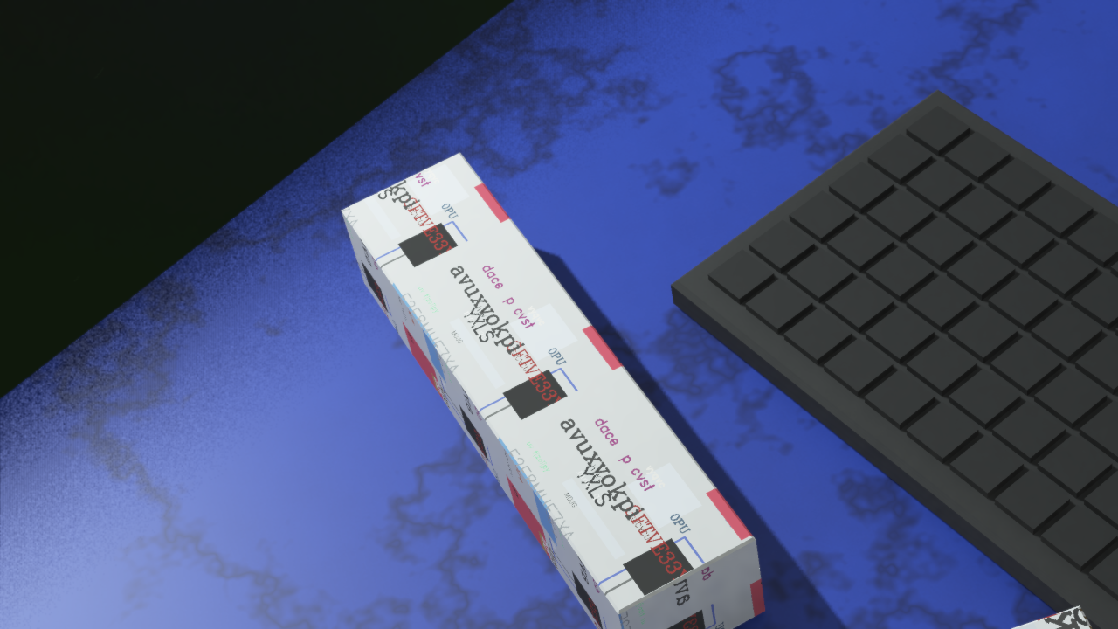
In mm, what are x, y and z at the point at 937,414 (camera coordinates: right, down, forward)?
(121, 32, 703)

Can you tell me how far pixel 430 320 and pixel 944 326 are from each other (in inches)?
6.69

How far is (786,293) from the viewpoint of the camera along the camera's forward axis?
744 millimetres

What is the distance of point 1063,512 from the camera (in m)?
0.676

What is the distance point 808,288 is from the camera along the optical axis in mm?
744

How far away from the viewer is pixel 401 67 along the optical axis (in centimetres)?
139.0

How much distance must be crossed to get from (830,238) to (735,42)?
12.3cm

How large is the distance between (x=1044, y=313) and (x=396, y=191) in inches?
8.86

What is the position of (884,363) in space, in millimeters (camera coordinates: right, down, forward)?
(106, 16, 719)

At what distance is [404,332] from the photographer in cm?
76.4

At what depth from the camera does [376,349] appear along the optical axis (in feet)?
2.548

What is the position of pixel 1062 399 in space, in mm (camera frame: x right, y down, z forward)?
(160, 27, 699)

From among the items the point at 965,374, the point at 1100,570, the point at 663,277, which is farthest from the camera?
the point at 663,277

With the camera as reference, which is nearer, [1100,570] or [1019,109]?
[1100,570]

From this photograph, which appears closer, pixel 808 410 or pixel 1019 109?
pixel 808 410

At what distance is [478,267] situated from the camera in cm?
74.0

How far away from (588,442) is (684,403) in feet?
0.216

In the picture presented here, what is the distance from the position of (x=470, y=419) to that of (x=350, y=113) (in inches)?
26.77

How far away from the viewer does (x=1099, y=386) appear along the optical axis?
27.73 inches

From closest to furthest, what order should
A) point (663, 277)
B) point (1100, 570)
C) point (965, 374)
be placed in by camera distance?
point (1100, 570), point (965, 374), point (663, 277)

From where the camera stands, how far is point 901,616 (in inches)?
26.62

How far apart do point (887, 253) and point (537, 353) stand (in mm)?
131
